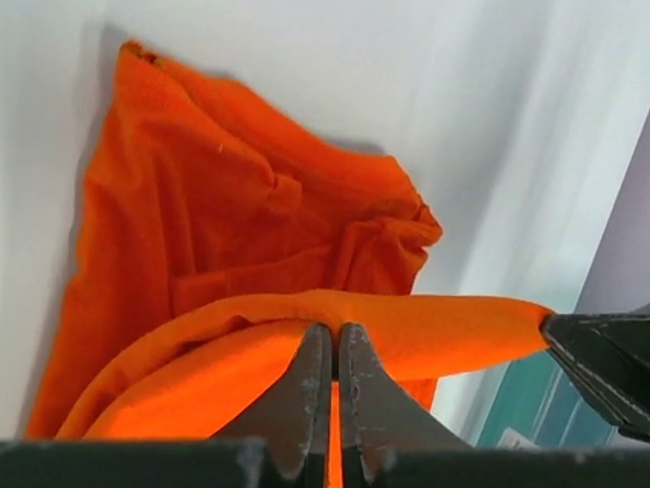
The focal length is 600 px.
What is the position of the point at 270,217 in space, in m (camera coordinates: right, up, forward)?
(-0.024, 0.013, 0.273)

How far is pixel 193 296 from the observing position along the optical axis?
0.828 feet

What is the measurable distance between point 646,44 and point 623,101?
58 mm

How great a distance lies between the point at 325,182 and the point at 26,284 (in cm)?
14.1

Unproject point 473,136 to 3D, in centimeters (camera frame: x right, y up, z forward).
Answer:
(9.9, 7.3, 40.2)

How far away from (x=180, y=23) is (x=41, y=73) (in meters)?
0.05

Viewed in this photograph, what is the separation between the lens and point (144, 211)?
22.1cm

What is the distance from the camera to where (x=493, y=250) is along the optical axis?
19.42 inches

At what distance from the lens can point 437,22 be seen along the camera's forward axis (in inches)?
12.95

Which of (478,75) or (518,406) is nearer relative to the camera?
(478,75)

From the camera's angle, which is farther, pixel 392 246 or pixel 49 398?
pixel 392 246

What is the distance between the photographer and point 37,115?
0.635 feet

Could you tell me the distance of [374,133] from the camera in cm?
32.3

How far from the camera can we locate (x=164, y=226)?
233mm

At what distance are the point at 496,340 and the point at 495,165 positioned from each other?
0.20 metres

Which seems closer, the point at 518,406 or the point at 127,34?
the point at 127,34

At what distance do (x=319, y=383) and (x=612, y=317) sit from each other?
0.26 meters

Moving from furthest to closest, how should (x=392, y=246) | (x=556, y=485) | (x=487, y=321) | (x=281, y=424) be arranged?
(x=392, y=246)
(x=487, y=321)
(x=281, y=424)
(x=556, y=485)

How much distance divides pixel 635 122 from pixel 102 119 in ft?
2.02

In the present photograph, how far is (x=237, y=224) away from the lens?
263 millimetres

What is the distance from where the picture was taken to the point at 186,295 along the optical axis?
0.25m

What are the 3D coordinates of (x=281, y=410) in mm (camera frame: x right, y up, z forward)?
(-7, -25, 91)

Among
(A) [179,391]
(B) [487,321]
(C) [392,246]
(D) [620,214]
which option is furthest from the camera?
(D) [620,214]
